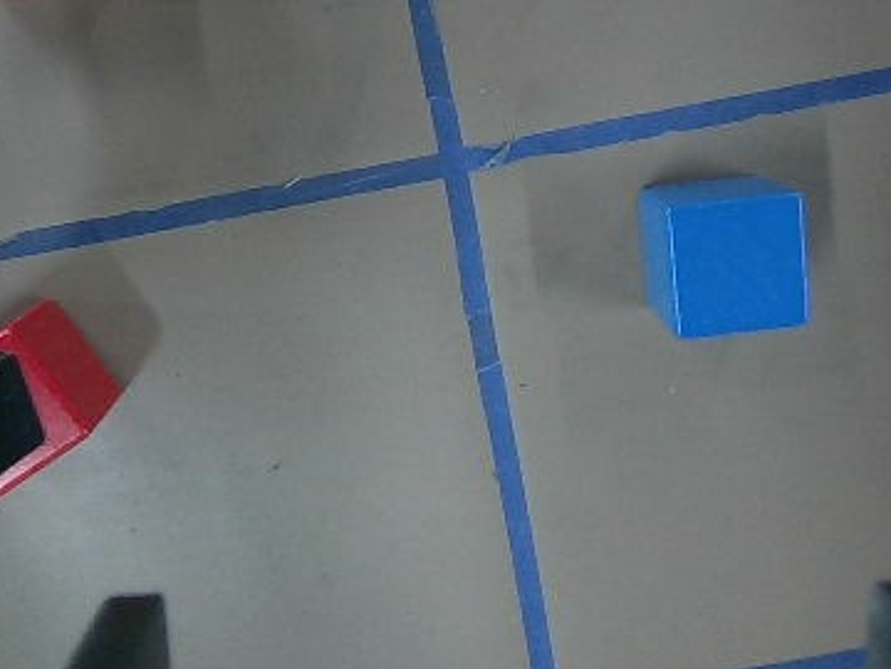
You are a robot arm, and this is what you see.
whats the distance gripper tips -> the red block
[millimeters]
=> I estimate 300 mm.
